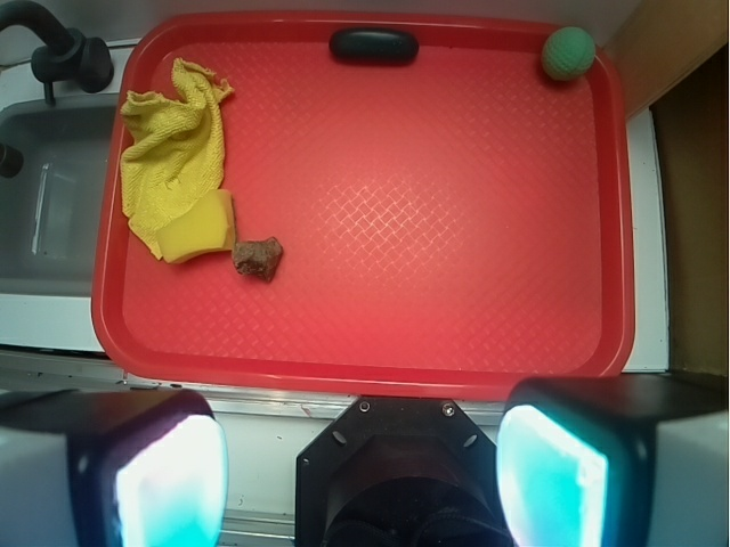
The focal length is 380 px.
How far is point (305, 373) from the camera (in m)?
0.261
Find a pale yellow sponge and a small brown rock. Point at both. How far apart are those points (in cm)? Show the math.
Pale yellow sponge: at (200, 231), depth ≈ 26.5 cm
Small brown rock: at (259, 258), depth ≈ 26.0 cm
Gap across the image ≈ 4.8 cm
Depth gap = 26.5 - 26.0 = 0.5 cm
Total distance = √(gap across the image² + depth gap²) = √(4.8² + 0.5²) = 4.8 cm
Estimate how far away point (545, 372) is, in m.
0.264
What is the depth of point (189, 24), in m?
0.284
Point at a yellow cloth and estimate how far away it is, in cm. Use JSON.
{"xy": [172, 154], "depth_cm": 27.8}
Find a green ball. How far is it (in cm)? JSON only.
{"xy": [569, 54], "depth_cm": 26.4}
